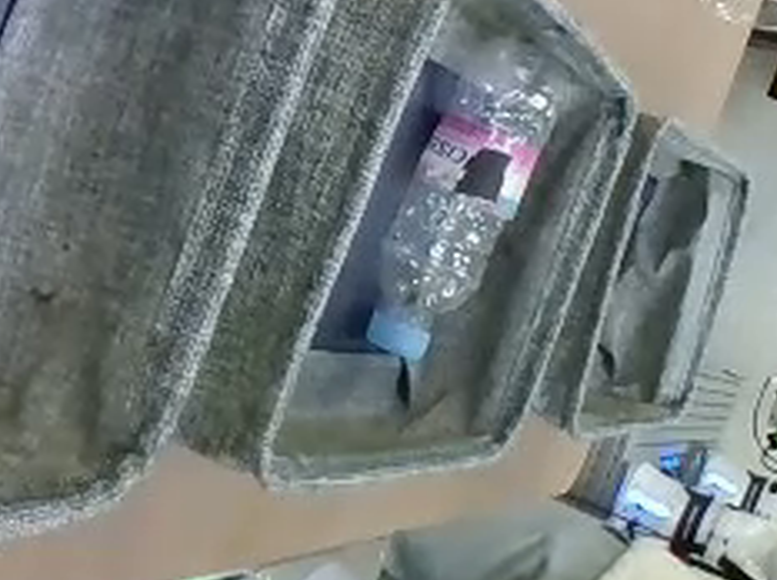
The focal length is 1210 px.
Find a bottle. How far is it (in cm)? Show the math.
Position in the image: (488, 138)
Opposite edges: (413, 182), (505, 221)
Apparent size = sqrt((505 - 413)^2 + (221 - 182)^2) = 100 px
Physical size ≈ 5.0 cm
Distance = focal length * physical size / apparent size = 1210 * 5.0 / 100 = 60.5 cm
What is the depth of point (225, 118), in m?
0.344
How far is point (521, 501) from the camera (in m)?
1.023
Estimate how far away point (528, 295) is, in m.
0.678
